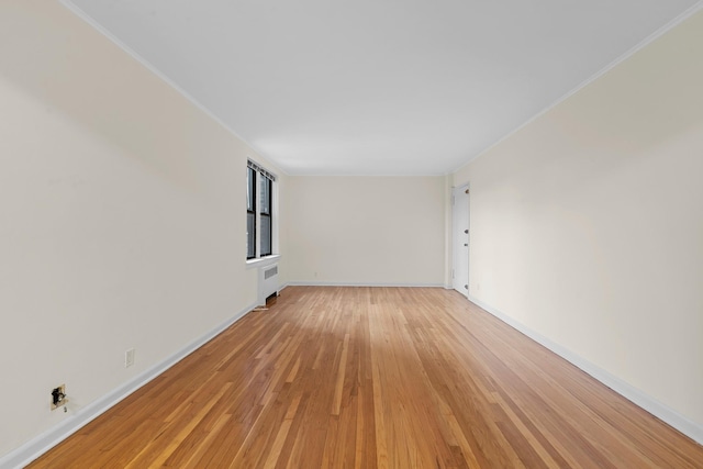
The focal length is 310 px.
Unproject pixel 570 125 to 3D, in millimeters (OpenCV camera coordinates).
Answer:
(2034, -1009, 2914)

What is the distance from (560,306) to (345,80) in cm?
294

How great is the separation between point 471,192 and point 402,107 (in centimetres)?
290

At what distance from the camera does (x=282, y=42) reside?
2.16m

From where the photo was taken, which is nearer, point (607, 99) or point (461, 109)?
point (607, 99)

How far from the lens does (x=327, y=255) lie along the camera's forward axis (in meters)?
7.15

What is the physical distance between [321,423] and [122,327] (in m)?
1.54

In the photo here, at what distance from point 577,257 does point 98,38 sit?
13.2ft

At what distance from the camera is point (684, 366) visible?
6.28 feet

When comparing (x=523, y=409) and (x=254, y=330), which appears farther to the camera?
(x=254, y=330)

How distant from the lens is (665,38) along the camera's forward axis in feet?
6.66

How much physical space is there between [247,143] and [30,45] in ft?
9.83

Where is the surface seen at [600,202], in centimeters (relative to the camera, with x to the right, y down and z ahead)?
(204, -26, 257)

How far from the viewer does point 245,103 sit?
3205 mm

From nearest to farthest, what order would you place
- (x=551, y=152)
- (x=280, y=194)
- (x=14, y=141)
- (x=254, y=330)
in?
(x=14, y=141)
(x=551, y=152)
(x=254, y=330)
(x=280, y=194)

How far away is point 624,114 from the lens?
7.71ft

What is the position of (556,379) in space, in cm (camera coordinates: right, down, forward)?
(168, 119, 257)

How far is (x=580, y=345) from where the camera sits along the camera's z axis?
2.79 meters

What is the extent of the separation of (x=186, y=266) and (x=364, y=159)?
3564mm

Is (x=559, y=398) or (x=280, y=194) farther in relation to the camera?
(x=280, y=194)

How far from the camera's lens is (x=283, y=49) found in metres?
2.25

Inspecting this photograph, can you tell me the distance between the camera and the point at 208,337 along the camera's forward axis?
3.42 m

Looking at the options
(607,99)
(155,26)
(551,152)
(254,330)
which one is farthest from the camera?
(254,330)
